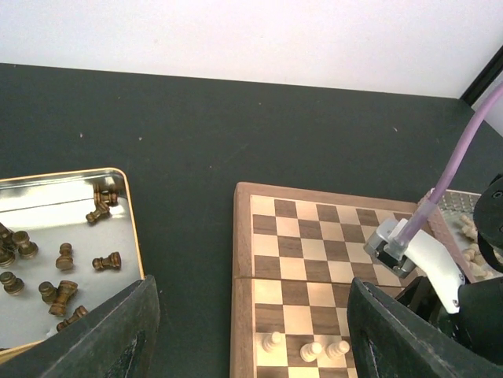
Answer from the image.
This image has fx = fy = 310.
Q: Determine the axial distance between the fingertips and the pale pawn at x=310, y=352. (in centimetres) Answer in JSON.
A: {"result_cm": 12}
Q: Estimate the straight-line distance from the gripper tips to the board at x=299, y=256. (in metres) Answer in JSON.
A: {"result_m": 0.29}
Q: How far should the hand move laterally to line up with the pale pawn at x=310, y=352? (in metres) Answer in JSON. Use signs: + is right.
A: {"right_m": 0.05}
